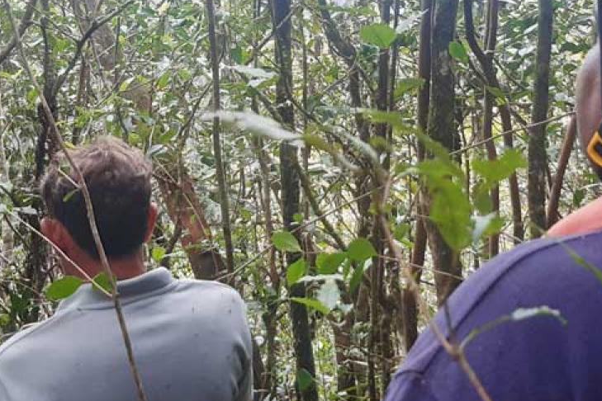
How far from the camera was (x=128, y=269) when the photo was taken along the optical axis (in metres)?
1.85

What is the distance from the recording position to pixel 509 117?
2347 mm

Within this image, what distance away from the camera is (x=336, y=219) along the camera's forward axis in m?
3.06

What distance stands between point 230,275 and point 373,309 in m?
0.45

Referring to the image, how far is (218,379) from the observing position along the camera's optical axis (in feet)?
5.85

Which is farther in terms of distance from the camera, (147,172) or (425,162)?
(147,172)

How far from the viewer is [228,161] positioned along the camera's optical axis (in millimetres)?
3206

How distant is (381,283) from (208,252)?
4.34 ft

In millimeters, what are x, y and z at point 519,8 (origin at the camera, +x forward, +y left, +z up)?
(2772, -686, 602)

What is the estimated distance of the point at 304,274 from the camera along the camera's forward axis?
5.22 feet

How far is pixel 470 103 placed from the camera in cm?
275

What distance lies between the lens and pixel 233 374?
184 centimetres

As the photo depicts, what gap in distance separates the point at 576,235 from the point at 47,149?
2.14 m

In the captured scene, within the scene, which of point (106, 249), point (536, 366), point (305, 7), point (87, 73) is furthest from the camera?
point (87, 73)

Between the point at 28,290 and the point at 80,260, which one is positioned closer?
the point at 80,260

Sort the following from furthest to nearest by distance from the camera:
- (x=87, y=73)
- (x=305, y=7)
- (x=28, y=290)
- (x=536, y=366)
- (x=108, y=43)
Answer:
(x=108, y=43) > (x=87, y=73) > (x=28, y=290) > (x=305, y=7) > (x=536, y=366)

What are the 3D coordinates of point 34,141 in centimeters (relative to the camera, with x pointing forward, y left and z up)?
(326, 96, 21)

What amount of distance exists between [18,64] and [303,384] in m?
2.18

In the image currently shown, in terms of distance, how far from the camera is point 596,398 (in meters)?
0.64

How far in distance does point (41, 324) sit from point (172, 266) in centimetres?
225

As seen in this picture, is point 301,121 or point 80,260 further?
point 301,121

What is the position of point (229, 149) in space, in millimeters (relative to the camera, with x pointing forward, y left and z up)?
(3139, 250, 178)

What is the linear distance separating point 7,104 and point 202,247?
1.39 m
